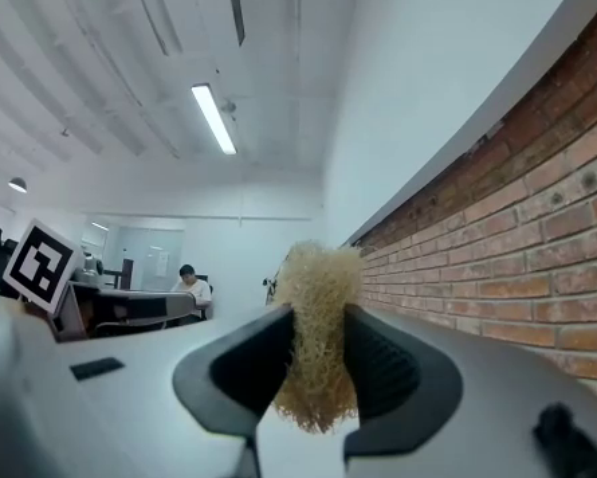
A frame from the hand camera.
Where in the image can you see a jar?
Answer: Not in frame.
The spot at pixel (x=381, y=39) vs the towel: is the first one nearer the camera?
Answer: Not in view.
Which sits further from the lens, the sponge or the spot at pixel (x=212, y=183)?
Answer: The spot at pixel (x=212, y=183).
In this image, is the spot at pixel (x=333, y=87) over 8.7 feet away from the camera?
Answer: No.
